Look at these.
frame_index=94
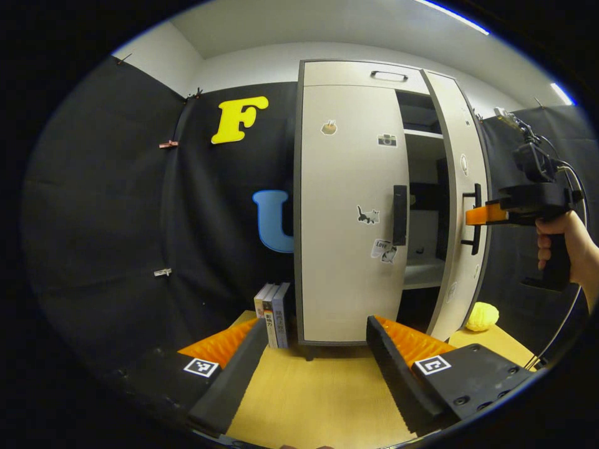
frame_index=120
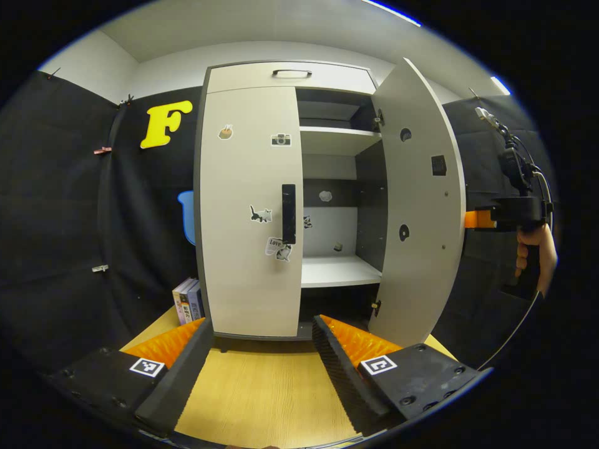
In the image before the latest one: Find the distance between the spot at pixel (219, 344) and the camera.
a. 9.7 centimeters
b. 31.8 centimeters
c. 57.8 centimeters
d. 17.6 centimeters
a.
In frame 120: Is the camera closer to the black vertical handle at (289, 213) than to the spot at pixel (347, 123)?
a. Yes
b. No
a.
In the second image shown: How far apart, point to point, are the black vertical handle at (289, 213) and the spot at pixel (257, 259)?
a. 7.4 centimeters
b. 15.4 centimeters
b.
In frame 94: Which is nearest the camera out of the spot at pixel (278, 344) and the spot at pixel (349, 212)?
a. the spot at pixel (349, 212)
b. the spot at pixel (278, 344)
a.
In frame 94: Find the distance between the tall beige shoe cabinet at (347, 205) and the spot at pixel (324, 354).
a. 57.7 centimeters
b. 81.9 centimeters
a.
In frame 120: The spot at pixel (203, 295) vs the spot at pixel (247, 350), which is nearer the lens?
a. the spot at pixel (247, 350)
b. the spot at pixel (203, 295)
b.
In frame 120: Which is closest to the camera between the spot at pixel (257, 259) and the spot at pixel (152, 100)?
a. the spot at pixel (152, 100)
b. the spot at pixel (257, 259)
b.
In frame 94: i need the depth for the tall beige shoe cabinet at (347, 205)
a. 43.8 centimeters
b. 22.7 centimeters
a.
